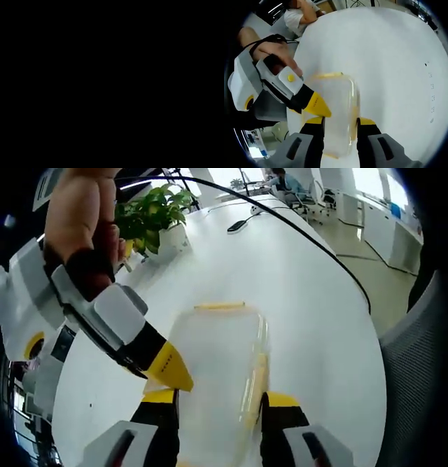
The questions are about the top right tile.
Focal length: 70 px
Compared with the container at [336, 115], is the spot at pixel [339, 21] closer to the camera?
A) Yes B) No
B)
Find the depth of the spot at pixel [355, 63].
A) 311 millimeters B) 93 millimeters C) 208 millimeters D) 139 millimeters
C)
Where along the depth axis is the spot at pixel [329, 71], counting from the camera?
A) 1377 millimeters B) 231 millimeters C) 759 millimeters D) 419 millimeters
B)
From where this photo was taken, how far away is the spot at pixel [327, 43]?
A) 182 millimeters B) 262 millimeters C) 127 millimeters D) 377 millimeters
B)
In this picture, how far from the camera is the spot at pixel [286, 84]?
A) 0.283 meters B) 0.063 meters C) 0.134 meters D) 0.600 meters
B)
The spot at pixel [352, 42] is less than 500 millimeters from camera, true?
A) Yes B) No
A)
